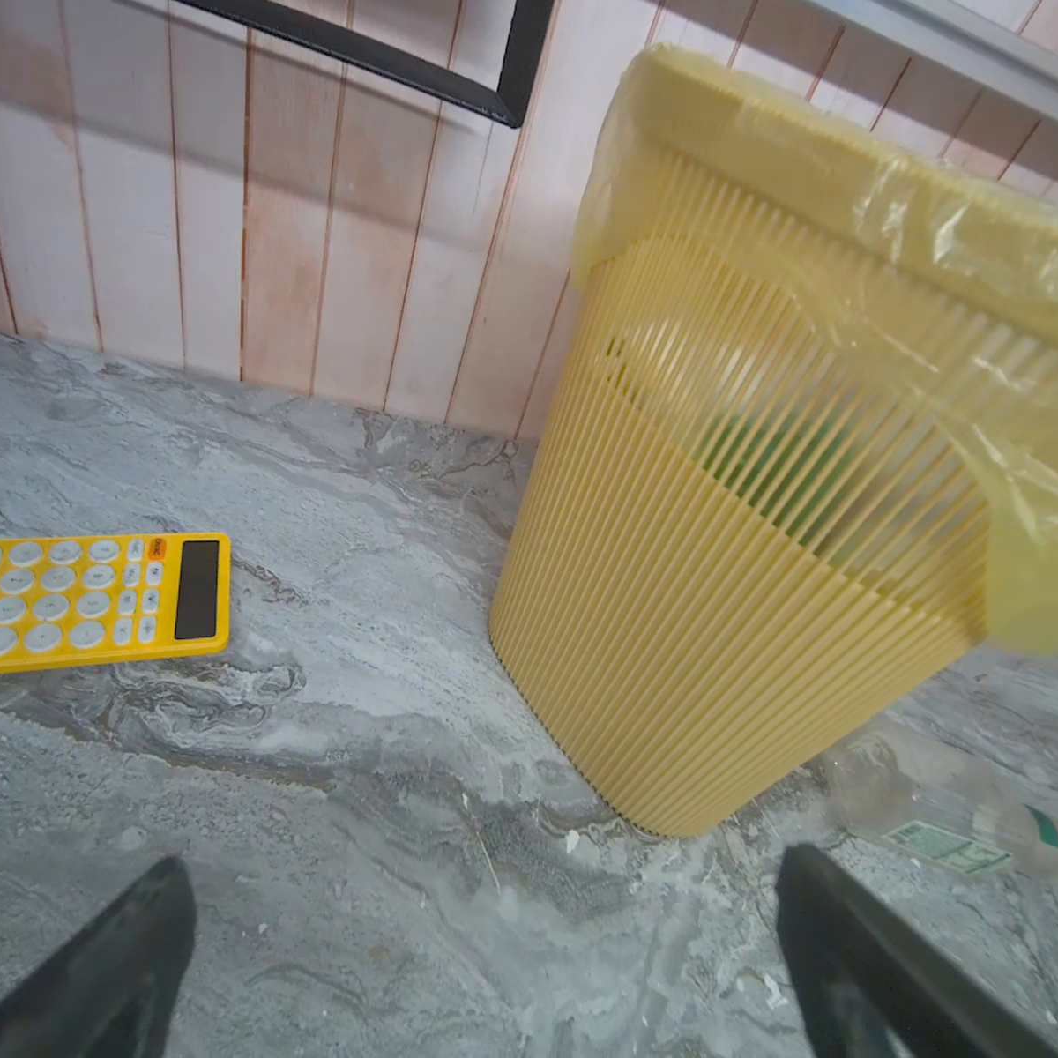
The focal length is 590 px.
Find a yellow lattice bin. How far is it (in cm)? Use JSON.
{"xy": [823, 431], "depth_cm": 19.0}
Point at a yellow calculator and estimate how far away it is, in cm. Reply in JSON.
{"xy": [47, 600], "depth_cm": 31.7}
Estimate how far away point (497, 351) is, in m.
0.564
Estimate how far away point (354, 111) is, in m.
0.442
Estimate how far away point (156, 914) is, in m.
0.082
